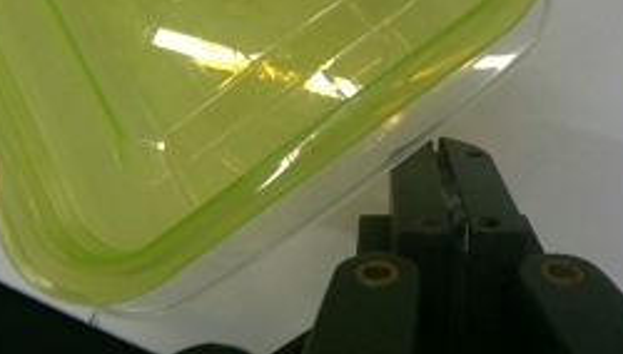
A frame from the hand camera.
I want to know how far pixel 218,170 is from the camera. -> 15.1 centimetres.
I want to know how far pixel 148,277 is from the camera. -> 13.2 centimetres.
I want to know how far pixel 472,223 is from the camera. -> 7.5 centimetres.
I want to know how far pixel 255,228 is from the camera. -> 14.2 centimetres.
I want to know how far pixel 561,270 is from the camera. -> 6.8 centimetres.
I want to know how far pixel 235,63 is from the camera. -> 16.2 centimetres.
